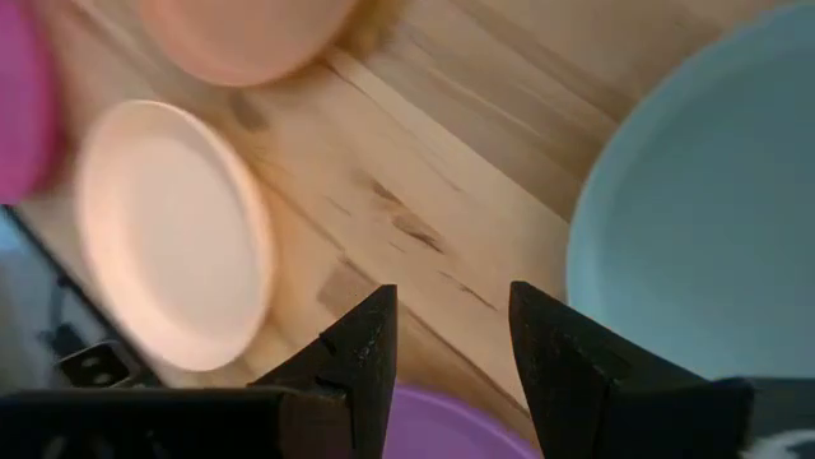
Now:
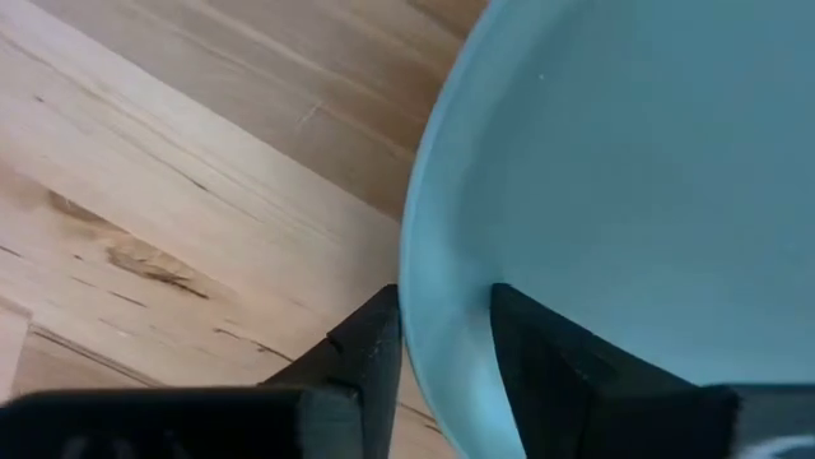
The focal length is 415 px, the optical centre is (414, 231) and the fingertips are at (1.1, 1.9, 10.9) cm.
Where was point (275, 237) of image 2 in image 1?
[492, 222]
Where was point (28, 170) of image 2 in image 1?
[369, 169]
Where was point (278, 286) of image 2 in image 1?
[486, 251]
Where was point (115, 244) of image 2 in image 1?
[399, 214]
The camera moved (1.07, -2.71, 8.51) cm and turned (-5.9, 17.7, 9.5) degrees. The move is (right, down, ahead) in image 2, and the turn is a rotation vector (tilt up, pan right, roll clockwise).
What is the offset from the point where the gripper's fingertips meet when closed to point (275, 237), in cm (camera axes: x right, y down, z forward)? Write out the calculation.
Same point in image 1: (492, 222)
Lens distortion: small
Without the rotation = (492, 222) rotated by (5.9, -17.7, -9.5) degrees = (357, 177)
Disparity in x = 357 - 275 = 82 px
Pixels from centre = 357 - 414 = -57 px
Depth = (focal length * move right - pixels from centre * move ahead) / disparity = (415 * 1.07 - (-57) * 8.51) / 82 = (444.05 - (-485.07)) / 82 = 929.12 / 82 = 11.3 cm
Right of the camera = (x - centre x) * depth / focal length = (275 - 414) * 11.3 / 415 = -3.8 cm
Down from the camera = (y - centre y) * depth / focal length = (237 - 231) * 11.3 / 415 = 0.2 cm
From the fingertips = (right, down, depth) - fingertips = (-3.8, 0.2, 11.3) - (1.1, 1.9, 10.9) = (-4.9, -1.7, 0.4) cm
Between the fingers? maybe
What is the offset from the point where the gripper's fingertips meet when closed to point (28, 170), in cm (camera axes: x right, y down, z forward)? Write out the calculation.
Same point in image 1: (369, 169)
Lens distortion: small
Without the rotation = (369, 169) rotated by (5.9, -17.7, -9.5) degrees = (213, 137)
Disparity in x = 213 - 28 = 185 px
Pixels from centre = 213 - 414 = -201 px
Depth = (focal length * move right - pixels from centre * move ahead) / disparity = (415 * 1.07 - (-201) * 8.51) / 185 = (444.05 - (-1710.51)) / 185 = 2154.56 / 185 = 11.6 cm
Right of the camera: about -11.0 cm
Down from the camera: about -1.7 cm
From the fingertips = (right, down, depth) - fingertips = (-11.0, -1.7, 11.6) - (1.1, 1.9, 10.9) = (-12.1, -3.6, 0.7) cm
Between the fingers? no
